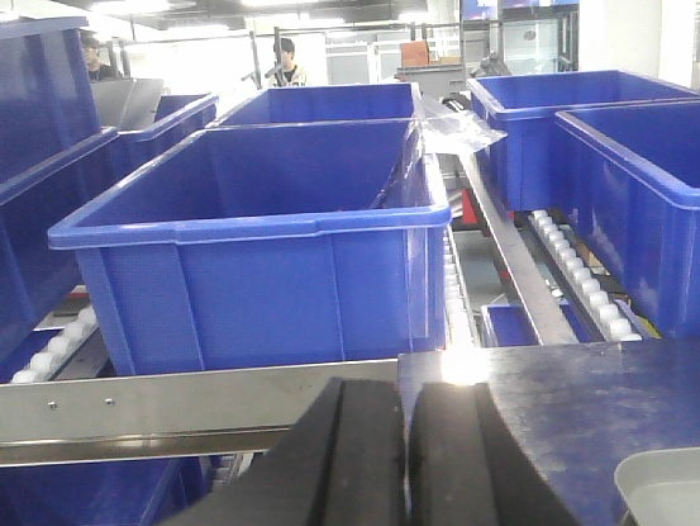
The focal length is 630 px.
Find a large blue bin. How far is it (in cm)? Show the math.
Location: (255, 247)
Opposite edges: (78, 257), (441, 233)
Size in the image = √((441 − 78)² + (257 − 233)²) = 364 px
Physical size ≈ 32.8 cm
Depth = focal length × physical size / size in the image = 630 × 32.8 / 364 = 56.8 cm
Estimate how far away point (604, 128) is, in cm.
95.6
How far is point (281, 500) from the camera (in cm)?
7.8
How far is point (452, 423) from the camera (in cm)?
10.1
